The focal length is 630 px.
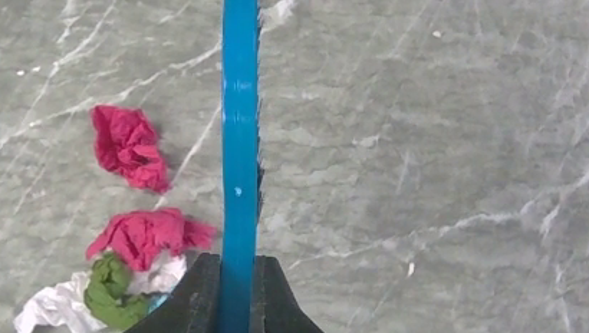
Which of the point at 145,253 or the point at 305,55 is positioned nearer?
the point at 145,253

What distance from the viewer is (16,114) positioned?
397 millimetres

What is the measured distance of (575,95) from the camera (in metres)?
0.411

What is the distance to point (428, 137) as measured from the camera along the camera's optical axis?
40.3 cm

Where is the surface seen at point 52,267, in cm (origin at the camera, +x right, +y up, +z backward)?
(-15.2, -6.3, -38.1)

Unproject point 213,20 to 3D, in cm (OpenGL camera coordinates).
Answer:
(-5.4, 9.6, -41.2)

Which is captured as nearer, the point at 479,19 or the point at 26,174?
the point at 26,174

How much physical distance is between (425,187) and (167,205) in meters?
0.163

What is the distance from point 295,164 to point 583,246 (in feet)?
0.613

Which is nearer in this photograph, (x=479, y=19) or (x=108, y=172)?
(x=108, y=172)

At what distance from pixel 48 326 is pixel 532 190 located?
315mm

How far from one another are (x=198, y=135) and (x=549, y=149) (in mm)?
223

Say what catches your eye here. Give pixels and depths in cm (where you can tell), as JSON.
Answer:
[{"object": "counter", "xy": [576, 135], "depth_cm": 40.7}, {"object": "blue blade", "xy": [237, 106]}]

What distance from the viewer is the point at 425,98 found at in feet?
1.336

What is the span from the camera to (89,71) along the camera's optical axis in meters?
0.403

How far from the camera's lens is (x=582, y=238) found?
1.297 feet

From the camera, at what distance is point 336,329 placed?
380 mm

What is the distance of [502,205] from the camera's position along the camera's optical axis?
0.397 metres
